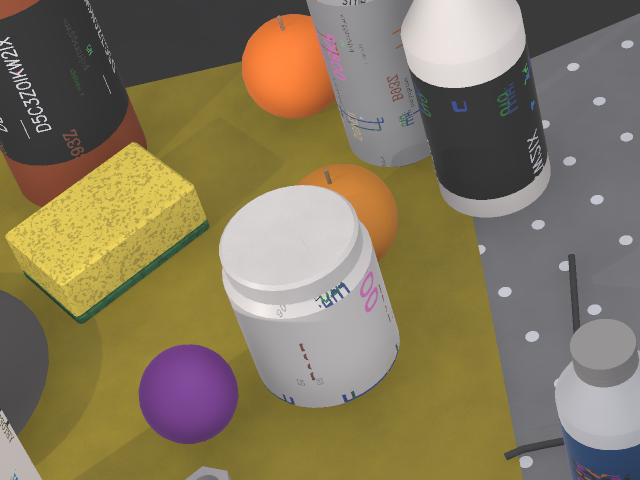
**Question:** the depth at the sponge at 108,231, in millimeters? A rough figure will do.
**Answer:** Approximately 1040 millimetres.

**Question:** How long would a straight line from the jar at 309,296 to the sponge at 108,231 be, in millimeters? A rough figure will do.
**Answer:** That's roughly 191 millimetres.

**Question:** Estimate how far point 19,90 lies from the ball at 188,394 in the physical scene. In millimeters, please. A rough figure will do.
**Answer:** approx 235 millimetres

**Question:** the depth at the ball at 188,394, in millimeters? A rough figure will do.
**Answer:** 927 millimetres.

**Question:** Tell me the distance from the viewpoint to the jar at 309,296. In millimeters, please. A rough figure will do.
**Answer:** Estimated at 895 millimetres.

**Question:** Which one's nearer, point 318,18 or the bottle at 601,402?
**Answer:** The bottle at 601,402, I think.

**Question:** From the camera, how far is point 328,187, in millimeters? A rough figure will do.
**Answer:** Roughly 991 millimetres.

